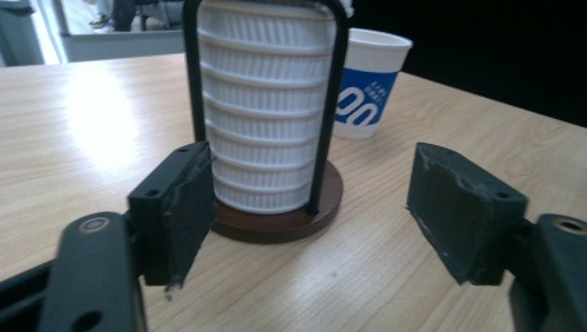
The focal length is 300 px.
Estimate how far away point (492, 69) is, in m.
0.589
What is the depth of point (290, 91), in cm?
13.8
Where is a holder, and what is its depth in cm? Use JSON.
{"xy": [277, 217], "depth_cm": 17.5}
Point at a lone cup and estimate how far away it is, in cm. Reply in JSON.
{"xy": [370, 83], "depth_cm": 25.9}
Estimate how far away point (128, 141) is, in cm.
25.1
